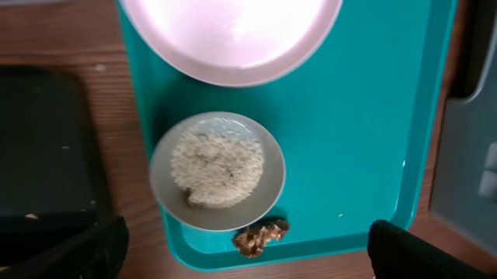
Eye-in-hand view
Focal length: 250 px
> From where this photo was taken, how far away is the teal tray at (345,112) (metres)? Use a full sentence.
The teal tray at (345,112) lies at roughly 0.275 metres from the camera.
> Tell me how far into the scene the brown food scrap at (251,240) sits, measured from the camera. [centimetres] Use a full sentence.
The brown food scrap at (251,240) sits 28.9 centimetres from the camera.
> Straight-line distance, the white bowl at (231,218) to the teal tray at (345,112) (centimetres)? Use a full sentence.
The real-world distance between the white bowl at (231,218) and the teal tray at (345,112) is approximately 16.7 centimetres.
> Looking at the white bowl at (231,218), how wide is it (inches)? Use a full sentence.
The width of the white bowl at (231,218) is 4.9 inches.
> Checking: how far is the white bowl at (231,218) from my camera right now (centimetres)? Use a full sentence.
Seen from the camera, the white bowl at (231,218) lies at a depth of 26.1 centimetres.
